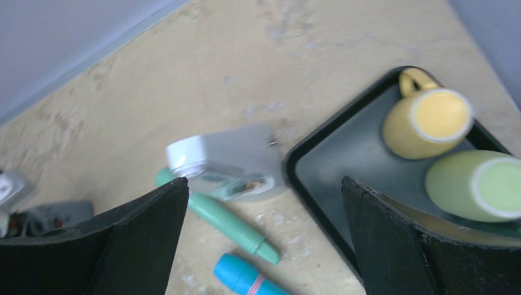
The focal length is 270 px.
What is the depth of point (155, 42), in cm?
50.4
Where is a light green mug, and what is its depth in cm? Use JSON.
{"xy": [472, 178], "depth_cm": 25.8}
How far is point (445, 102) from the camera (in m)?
0.264
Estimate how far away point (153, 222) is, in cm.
10.4
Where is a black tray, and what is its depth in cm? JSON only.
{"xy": [342, 150], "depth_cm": 39.1}
